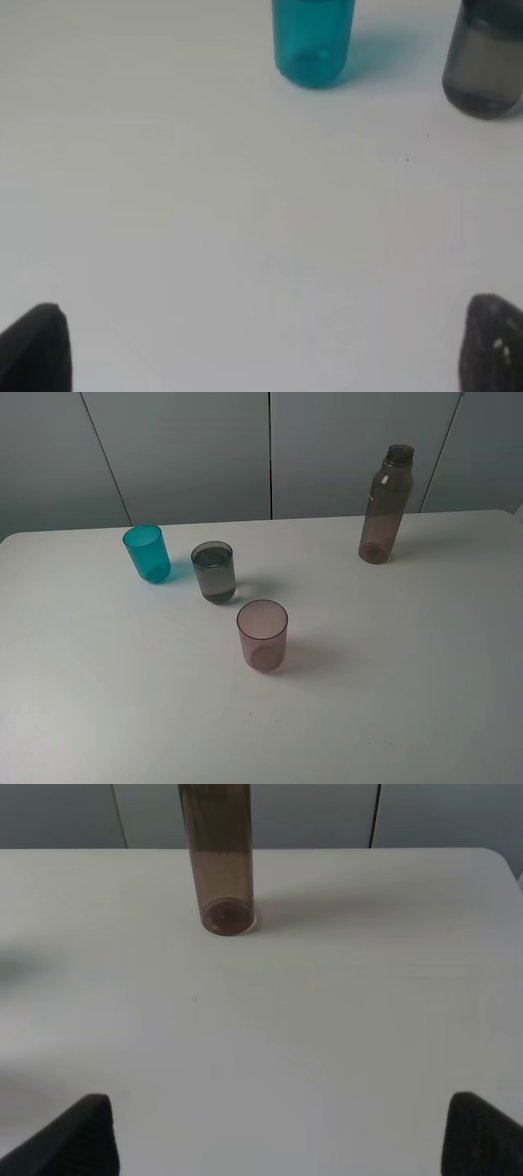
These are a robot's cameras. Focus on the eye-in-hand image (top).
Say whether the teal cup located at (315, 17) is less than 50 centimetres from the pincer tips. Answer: Yes
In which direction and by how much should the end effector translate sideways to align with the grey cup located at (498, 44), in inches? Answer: Right: 8.6 inches
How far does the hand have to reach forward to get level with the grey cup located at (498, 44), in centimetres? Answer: 32.3 centimetres
